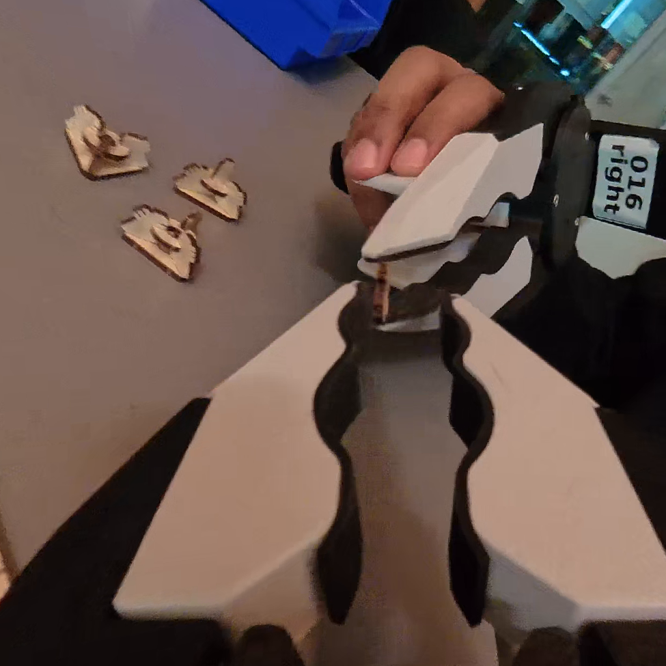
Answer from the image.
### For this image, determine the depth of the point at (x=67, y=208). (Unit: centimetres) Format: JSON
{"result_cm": 22}

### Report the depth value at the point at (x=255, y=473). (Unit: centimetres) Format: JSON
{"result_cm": 8}

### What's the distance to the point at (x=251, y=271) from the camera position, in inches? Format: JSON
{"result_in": 10}

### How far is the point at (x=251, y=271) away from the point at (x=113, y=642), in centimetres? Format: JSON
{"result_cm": 21}

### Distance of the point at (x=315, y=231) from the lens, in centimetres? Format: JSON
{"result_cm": 33}

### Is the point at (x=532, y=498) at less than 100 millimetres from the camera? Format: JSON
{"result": true}

